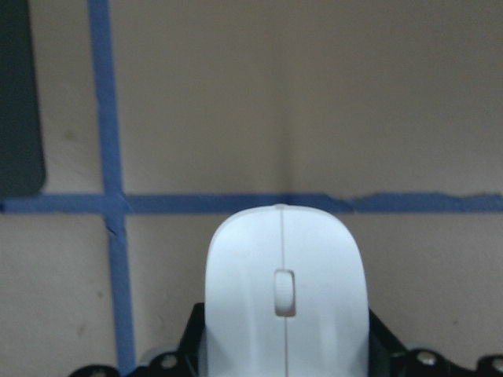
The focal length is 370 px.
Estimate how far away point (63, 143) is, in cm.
17.5
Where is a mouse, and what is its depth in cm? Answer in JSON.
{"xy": [287, 302], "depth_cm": 12.7}
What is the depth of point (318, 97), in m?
0.169
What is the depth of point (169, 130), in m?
0.173
